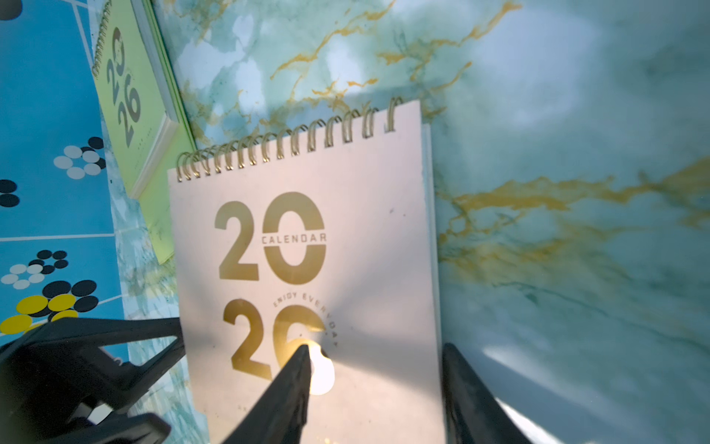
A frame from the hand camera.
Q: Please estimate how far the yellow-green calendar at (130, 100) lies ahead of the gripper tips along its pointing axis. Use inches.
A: Something like 7.3in.
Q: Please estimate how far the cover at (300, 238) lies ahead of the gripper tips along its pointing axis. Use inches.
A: Something like 1.1in.
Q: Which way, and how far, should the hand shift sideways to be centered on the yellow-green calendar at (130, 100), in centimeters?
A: Around 22.2cm to the left.
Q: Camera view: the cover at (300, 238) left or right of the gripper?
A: I'm going with left.
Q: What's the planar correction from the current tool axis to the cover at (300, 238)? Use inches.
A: It's 1.2in to the left and 1.3in up.
